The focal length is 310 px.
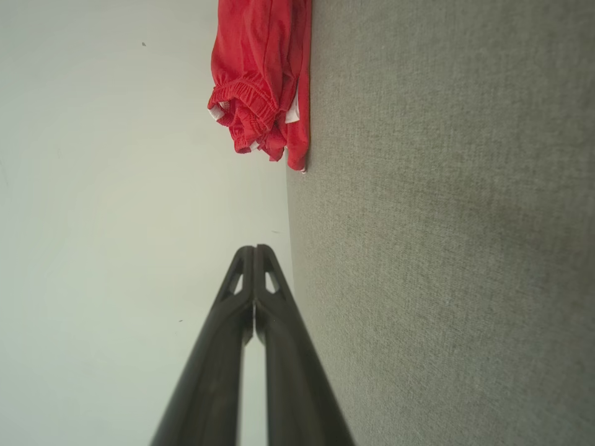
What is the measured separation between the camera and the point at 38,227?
1.750 ft

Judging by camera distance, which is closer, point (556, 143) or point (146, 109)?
point (556, 143)

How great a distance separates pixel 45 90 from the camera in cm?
48.4

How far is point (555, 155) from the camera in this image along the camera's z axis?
0.328ft

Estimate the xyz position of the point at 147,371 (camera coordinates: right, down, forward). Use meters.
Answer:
(-0.353, 0.351, 0.662)

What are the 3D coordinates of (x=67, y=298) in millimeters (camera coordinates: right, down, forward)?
(-476, 156, 576)

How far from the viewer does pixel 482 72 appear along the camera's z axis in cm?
12.0

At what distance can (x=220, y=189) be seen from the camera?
58.8 cm

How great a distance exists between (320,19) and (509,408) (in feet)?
0.880

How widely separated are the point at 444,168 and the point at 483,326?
67 mm

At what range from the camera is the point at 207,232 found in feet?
1.982

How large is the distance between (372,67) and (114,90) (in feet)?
1.619

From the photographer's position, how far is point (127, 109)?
20.25 inches

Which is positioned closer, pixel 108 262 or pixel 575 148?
pixel 575 148

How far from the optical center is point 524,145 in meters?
0.108

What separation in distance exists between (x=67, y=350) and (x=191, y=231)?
382mm
